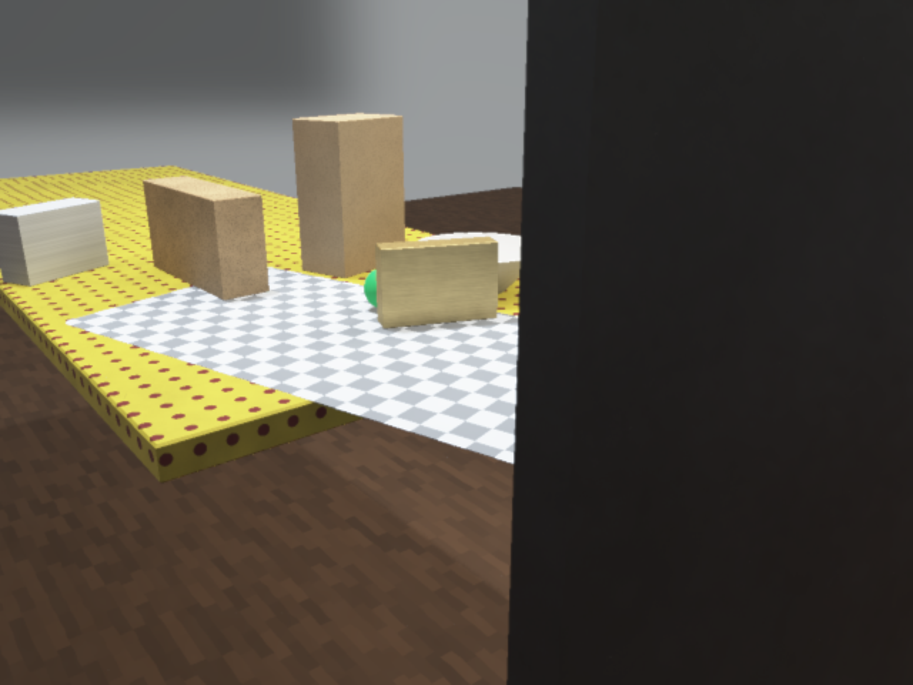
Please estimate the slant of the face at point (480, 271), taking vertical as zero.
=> 0 deg
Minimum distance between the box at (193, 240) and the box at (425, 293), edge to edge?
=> 17cm
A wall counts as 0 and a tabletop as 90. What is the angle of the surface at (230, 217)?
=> 0 deg
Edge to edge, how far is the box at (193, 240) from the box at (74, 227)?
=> 6cm
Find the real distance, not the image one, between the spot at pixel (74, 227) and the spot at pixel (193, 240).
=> 18cm
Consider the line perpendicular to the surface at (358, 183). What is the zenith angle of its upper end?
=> 90 deg
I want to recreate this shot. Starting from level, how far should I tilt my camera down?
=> 20 deg
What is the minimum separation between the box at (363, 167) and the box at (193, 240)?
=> 8cm
